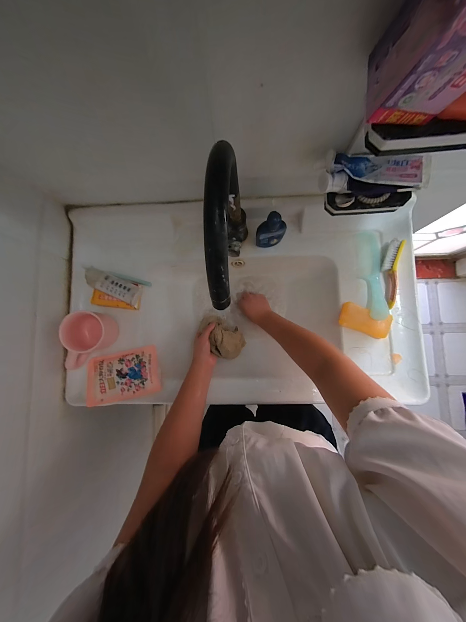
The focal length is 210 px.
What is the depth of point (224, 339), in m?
0.491
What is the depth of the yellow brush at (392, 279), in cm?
47.2
